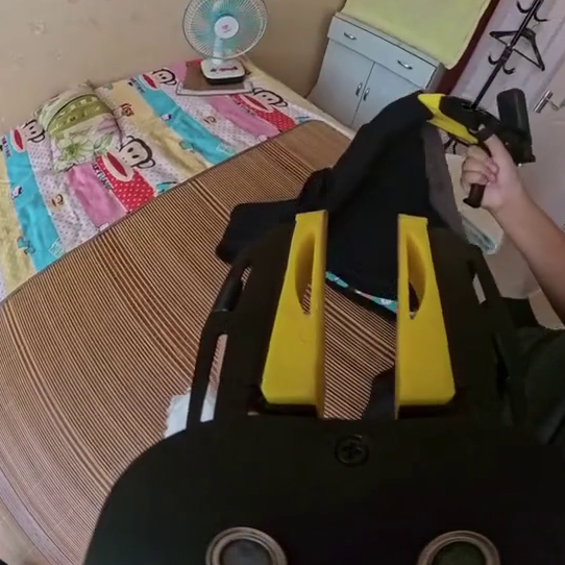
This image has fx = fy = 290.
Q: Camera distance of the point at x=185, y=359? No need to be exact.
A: ~62 cm
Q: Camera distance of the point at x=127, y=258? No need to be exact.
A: ~71 cm
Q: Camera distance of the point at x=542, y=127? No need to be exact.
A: ~139 cm
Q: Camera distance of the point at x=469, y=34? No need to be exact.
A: ~111 cm
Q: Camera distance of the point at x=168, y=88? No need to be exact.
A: ~110 cm
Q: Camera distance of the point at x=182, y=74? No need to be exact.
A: ~117 cm
